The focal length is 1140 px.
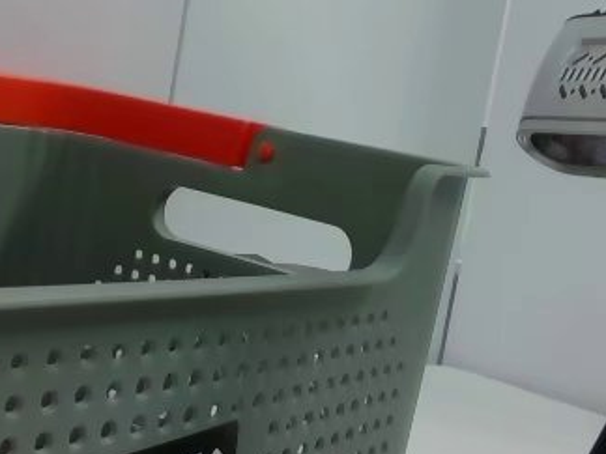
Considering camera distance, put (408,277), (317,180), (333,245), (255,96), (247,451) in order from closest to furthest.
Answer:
(247,451) → (408,277) → (317,180) → (255,96) → (333,245)

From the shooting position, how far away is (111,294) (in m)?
0.267

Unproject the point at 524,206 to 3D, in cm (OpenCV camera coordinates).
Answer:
(18.5, -1.7, 95.6)

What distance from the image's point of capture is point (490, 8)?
930 mm

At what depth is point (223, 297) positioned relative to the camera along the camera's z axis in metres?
0.306

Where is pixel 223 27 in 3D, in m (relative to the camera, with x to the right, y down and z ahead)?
(-0.047, -0.119, 0.672)

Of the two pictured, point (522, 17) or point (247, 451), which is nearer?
point (247, 451)

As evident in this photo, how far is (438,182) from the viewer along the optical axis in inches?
15.22

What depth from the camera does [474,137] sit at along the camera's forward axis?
3.156 ft

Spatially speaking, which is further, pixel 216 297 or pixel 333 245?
pixel 333 245

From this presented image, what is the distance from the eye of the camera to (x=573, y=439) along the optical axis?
32.47 inches

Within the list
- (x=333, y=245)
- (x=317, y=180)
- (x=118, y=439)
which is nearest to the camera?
(x=118, y=439)

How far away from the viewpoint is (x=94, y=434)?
0.927 ft

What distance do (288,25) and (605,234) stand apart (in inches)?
13.64

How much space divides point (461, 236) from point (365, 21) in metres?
0.265

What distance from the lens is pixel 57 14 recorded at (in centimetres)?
57.0

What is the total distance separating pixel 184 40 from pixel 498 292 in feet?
1.411

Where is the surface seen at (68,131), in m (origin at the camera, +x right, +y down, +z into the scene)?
(-0.116, -0.047, 0.561)

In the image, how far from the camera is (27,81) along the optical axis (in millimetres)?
549

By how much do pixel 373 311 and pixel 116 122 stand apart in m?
0.222

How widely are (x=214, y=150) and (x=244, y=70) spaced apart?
0.581 ft

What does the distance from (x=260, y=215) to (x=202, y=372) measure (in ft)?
1.506

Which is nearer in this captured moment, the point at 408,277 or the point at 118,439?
the point at 118,439
